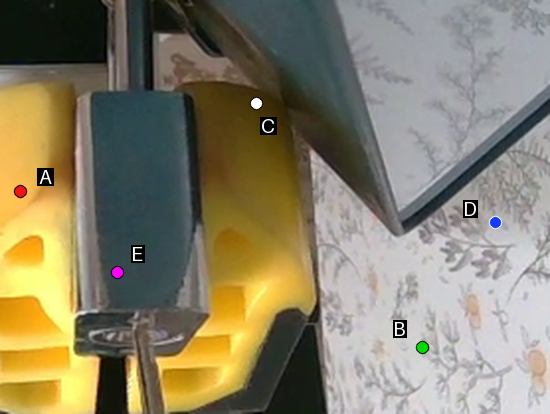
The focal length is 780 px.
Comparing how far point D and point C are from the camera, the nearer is point C.
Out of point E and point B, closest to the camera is point E.
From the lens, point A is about 8.9 cm away.
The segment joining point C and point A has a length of 3.6 cm.
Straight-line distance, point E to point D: 32.6 cm.
